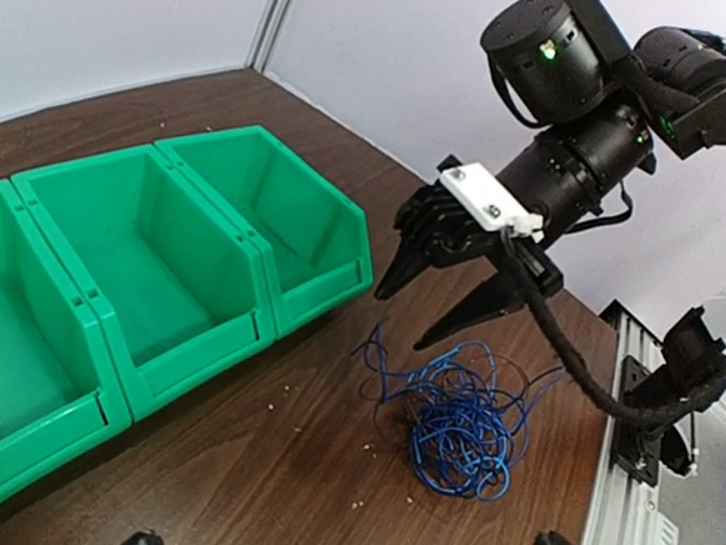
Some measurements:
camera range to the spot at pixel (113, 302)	13 inches
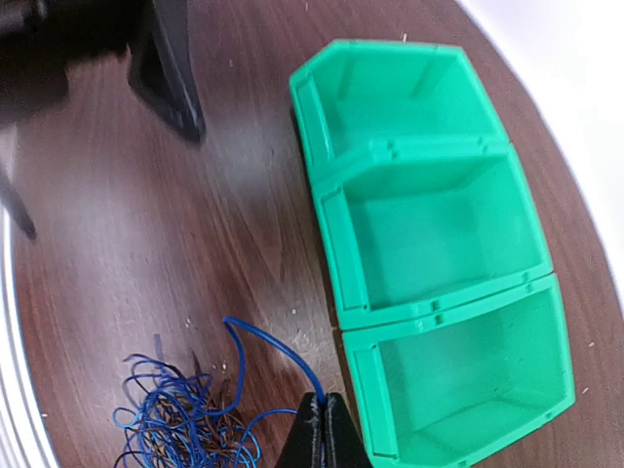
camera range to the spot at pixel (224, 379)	10 inches
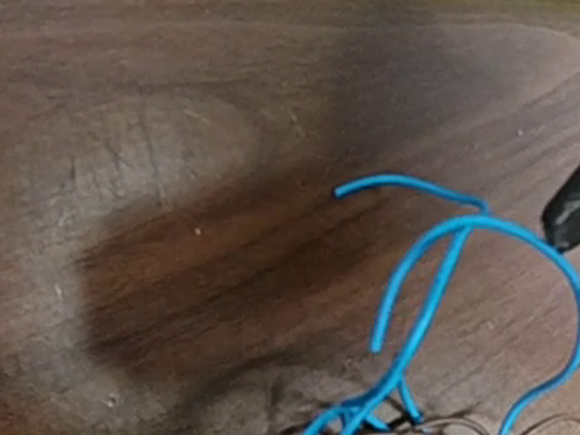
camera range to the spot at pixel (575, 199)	4 inches
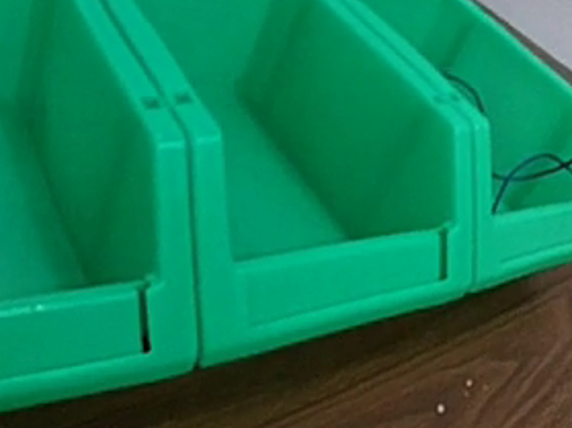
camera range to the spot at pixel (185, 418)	8 inches
